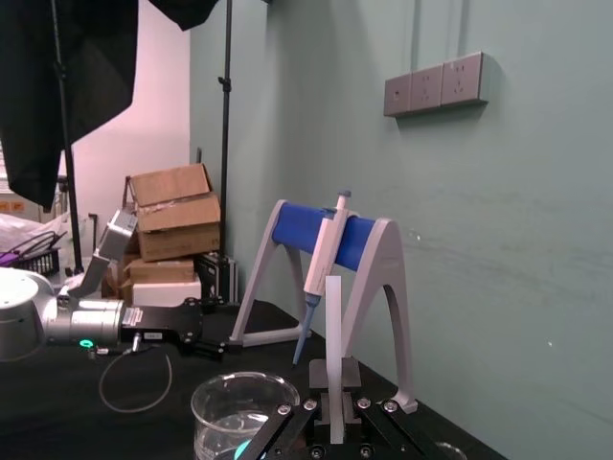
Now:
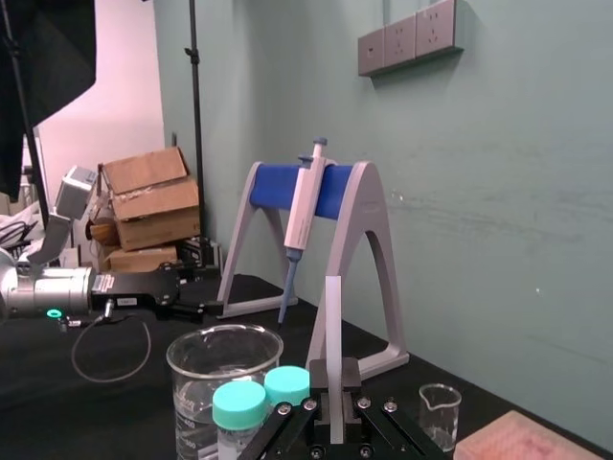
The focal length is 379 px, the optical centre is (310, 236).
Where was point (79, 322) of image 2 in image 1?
[106, 350]
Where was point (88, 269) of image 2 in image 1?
[120, 303]
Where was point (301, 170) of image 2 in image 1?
[324, 220]
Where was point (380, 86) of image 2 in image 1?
[405, 128]
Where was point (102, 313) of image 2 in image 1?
[129, 346]
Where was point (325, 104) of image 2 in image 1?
[349, 139]
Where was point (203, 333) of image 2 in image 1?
[224, 379]
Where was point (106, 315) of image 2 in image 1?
[134, 349]
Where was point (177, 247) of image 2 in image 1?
[195, 261]
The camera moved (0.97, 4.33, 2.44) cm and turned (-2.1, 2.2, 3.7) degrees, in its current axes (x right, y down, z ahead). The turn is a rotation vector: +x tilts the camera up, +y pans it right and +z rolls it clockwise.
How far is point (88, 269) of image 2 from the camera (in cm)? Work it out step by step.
In image 1: (120, 303)
Lens distortion: small
With the camera's turn undone = (120, 303) rotated by (2.1, -2.2, -3.7) degrees = (107, 303)
Shift in y = 303 - 269 = 34 px
Pixels from centre = 303 - 236 = 67 px
Depth = (focal length · move down - pixels from centre · move ahead) / shift = (379 · 4.33 - 67 · 2.44) / 34 = (1641.07 - 163.48) / 34 = 1477.59 / 34 = 43.5 cm
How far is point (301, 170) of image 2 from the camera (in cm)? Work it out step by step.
In image 1: (324, 220)
Lens distortion: small
With the camera's turn undone = (324, 220) rotated by (2.1, -2.2, -3.7) degrees = (308, 206)
Shift in y = 206 - 170 = 36 px
Pixels from centre = 206 - 236 = -30 px
Depth = (focal length · move down - pixels from centre · move ahead) / shift = (379 · 4.33 - (-30) · 2.44) / 36 = (1641.07 - (-73.2)) / 36 = 1714.27 / 36 = 47.6 cm
